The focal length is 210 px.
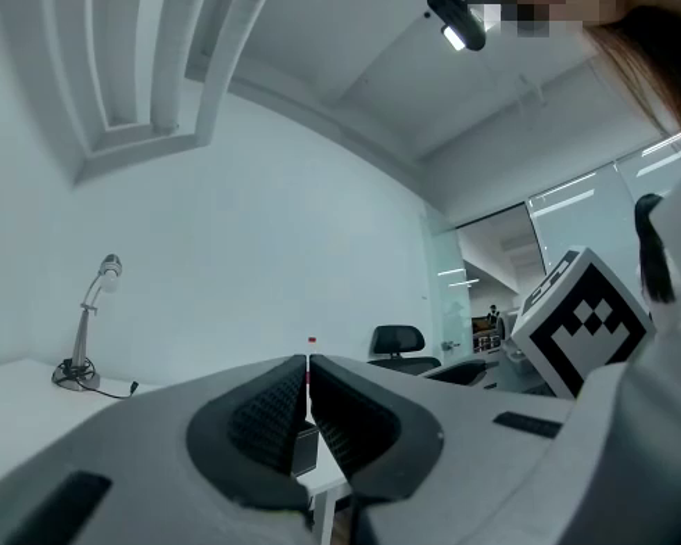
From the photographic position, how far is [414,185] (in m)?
2.54

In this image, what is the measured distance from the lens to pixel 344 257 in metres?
1.27

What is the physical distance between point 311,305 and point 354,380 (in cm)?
99.4

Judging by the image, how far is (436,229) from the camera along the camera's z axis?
7.342 feet

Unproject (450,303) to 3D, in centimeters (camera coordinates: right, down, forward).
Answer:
(112.8, 32.1, 208.8)

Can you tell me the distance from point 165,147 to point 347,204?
1130 mm

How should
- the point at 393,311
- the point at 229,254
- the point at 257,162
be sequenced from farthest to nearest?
the point at 393,311
the point at 257,162
the point at 229,254

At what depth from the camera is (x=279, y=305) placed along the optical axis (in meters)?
0.94

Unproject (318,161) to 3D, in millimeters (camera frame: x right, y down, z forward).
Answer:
(-135, -758, 1306)

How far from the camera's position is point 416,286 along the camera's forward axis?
1755mm

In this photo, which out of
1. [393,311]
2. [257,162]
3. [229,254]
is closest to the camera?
[229,254]

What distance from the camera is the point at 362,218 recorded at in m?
1.47

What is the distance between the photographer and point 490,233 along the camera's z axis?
14.351 ft

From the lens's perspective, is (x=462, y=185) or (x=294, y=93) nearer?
(x=294, y=93)

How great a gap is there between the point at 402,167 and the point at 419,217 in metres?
0.87

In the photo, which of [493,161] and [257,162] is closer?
[257,162]

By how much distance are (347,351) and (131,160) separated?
57.37 inches

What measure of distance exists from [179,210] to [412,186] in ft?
8.36

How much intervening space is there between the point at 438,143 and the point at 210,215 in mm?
3069

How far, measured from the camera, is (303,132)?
127.9 centimetres

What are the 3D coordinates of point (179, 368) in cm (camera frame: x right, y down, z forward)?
(-58.4, 37.7, 61.4)

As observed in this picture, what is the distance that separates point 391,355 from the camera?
1325mm

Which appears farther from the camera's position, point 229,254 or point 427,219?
point 427,219
